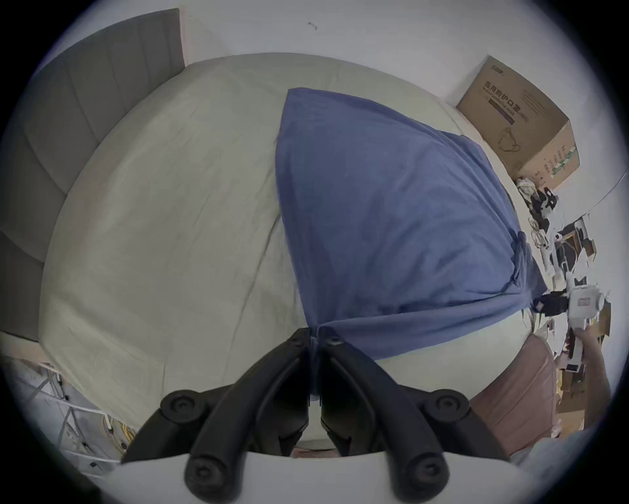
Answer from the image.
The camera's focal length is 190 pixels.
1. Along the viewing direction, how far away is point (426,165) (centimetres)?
27.2 centimetres
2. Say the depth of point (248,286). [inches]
6.1 inches
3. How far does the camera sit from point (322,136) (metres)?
0.245 metres
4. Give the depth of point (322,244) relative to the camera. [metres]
0.182 metres
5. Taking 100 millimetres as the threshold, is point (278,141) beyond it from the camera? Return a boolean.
true
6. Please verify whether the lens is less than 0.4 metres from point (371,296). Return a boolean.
true
